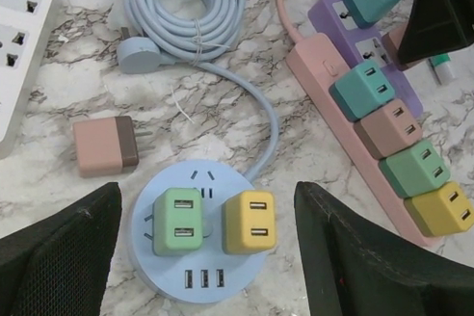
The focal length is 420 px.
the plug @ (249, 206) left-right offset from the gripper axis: Right: 22 millimetres
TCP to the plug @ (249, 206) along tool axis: 65 millimetres
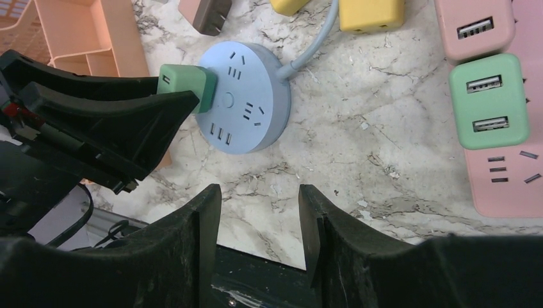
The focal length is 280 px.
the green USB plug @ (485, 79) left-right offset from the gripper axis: Right: 100 millimetres
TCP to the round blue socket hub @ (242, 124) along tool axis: 112 millimetres
